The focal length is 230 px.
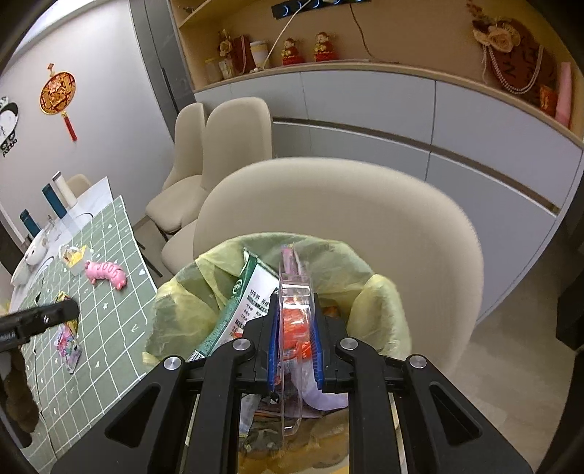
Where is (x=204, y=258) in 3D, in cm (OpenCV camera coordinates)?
(-9.5, 1.3, 22.8)

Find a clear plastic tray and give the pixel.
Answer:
(294,292)

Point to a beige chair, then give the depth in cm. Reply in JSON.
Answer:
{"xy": [365, 204], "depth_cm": 20.4}

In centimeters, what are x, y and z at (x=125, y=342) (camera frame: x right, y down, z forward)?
(-23.3, 13.5, 22.7)

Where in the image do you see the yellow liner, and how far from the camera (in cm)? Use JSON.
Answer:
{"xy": [329, 255], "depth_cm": 22.5}

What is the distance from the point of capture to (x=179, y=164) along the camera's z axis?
1262mm

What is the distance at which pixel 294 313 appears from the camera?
0.365 feet

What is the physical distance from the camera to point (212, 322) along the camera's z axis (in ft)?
0.71

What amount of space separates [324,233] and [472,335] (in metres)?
1.10

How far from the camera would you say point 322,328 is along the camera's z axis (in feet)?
0.30

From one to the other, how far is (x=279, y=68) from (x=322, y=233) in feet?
2.59

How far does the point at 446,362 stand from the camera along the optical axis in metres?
0.20

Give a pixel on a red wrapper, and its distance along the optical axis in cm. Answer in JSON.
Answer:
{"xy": [294, 321], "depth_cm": 10.9}

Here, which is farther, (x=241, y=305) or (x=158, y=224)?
(x=158, y=224)

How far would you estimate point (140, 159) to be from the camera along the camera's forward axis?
162.2cm

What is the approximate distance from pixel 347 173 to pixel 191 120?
118.9cm

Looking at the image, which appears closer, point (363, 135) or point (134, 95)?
point (363, 135)

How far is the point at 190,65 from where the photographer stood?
2.868 ft

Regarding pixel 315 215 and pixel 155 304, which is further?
pixel 315 215

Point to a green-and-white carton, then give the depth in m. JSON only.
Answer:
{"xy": [248, 295], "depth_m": 0.212}

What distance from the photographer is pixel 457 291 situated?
17.5cm

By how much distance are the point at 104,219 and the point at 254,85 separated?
2.361 ft
